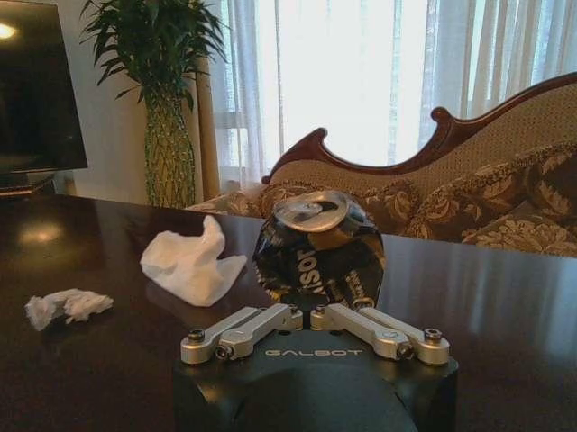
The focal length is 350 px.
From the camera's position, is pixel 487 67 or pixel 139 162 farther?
pixel 139 162

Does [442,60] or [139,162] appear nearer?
[442,60]

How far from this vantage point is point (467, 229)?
1.208 metres

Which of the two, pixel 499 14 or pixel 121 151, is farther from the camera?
pixel 121 151

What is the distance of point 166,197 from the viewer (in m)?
2.106

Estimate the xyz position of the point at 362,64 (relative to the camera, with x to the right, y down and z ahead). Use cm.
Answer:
(46.3, -92.7, 209.7)

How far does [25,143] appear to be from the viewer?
2.054 m

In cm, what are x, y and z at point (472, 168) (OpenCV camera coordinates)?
(74.5, -20.0, 139.4)

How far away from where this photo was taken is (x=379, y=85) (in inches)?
82.02

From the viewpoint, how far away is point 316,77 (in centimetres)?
224.8

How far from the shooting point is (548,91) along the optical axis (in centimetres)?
125.5

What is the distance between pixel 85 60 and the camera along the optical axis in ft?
7.627

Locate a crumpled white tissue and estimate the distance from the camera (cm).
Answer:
(189, 261), 30.2 cm

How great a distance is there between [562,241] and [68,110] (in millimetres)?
2459

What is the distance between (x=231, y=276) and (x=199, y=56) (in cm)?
208.8

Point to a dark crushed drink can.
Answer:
(318,247)

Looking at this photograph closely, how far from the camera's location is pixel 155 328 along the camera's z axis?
0.273m

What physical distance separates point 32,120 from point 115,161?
639 mm

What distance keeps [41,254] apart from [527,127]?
1.515 m

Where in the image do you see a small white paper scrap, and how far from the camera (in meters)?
(66, 305), 0.277 meters
